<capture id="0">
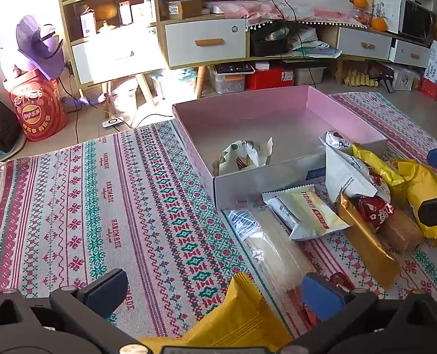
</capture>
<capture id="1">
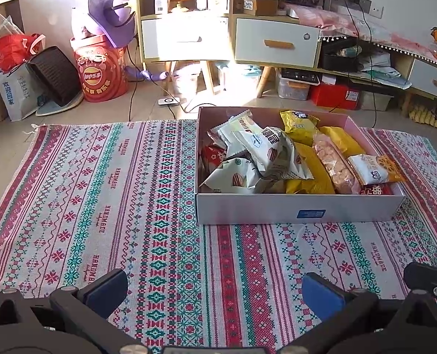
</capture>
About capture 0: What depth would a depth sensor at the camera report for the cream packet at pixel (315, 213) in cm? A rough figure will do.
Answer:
26 centimetres
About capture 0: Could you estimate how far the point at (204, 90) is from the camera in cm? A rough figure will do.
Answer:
132 centimetres
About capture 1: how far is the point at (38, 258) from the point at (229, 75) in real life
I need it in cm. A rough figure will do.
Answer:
118 centimetres
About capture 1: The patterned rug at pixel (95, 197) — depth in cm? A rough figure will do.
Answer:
31 centimetres
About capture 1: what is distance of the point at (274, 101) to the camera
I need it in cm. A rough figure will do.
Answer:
125 centimetres
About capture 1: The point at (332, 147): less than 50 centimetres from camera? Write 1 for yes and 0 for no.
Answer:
1
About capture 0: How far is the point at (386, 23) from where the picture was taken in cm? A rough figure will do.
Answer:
131 centimetres
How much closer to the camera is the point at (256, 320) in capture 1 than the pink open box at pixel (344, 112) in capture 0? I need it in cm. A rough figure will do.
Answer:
17 centimetres
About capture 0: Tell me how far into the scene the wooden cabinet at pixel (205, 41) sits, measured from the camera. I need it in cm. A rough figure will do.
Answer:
109 centimetres
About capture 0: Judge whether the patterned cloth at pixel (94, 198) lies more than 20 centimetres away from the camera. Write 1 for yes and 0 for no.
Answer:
1
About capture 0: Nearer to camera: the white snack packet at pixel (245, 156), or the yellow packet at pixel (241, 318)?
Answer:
the yellow packet
